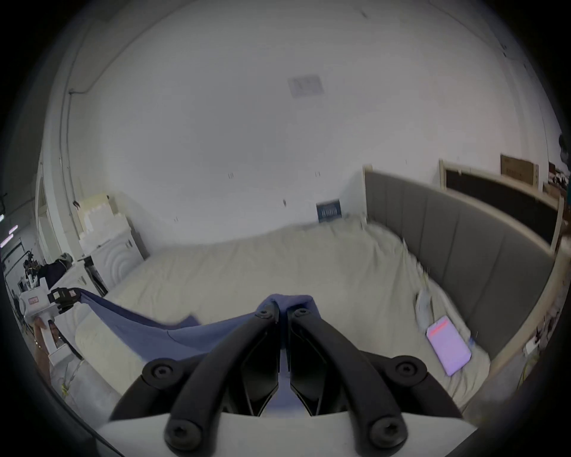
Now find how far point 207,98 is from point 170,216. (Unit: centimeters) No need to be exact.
104 centimeters.
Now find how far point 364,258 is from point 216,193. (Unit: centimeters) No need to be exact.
110 centimeters.
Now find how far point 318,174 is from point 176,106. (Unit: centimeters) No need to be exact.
127 centimeters.
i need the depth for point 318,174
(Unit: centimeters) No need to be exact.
114 centimeters.
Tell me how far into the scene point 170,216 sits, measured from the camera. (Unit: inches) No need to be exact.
51 inches.
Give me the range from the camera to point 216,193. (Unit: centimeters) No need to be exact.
121 centimeters.
